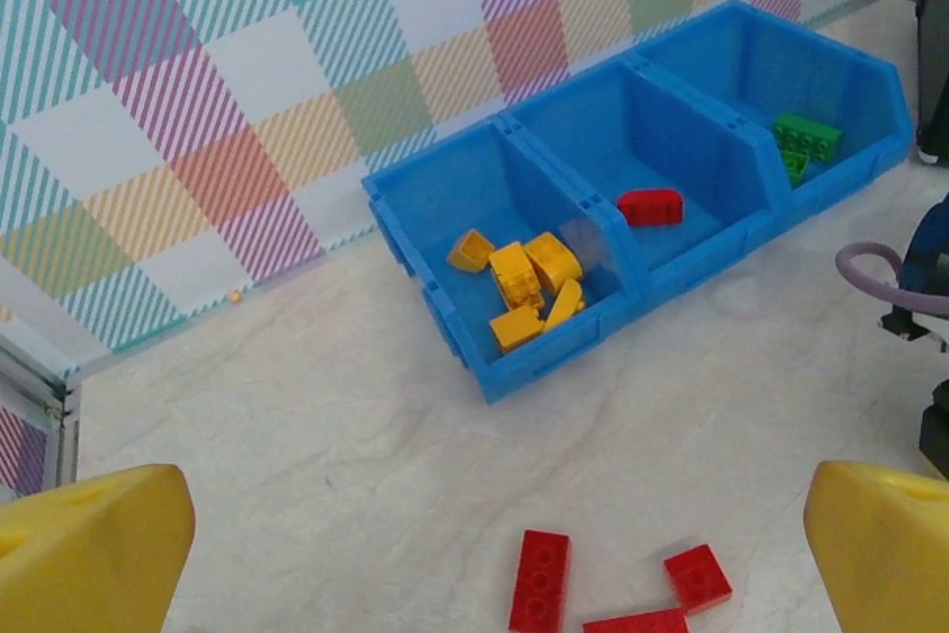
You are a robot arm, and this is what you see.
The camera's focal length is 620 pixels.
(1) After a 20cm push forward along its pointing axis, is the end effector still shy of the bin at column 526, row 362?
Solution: yes
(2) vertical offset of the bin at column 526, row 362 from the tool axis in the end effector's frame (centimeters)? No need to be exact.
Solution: 21cm down
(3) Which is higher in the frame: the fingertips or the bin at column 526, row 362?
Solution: the bin at column 526, row 362
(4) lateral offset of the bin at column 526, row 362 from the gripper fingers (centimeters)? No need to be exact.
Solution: 3cm right
